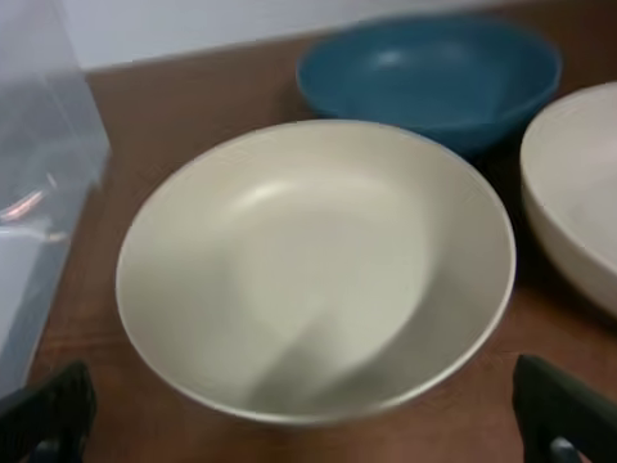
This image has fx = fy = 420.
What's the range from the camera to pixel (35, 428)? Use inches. Estimated at 3.0 in.
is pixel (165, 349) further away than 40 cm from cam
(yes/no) No.
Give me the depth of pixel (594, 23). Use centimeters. It's 47.1 cm away.
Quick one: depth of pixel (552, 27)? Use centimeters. Close to 47.5 cm.
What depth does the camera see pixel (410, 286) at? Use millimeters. Its depth is about 244 mm.
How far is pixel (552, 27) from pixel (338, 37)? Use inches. Just about 10.4 in.
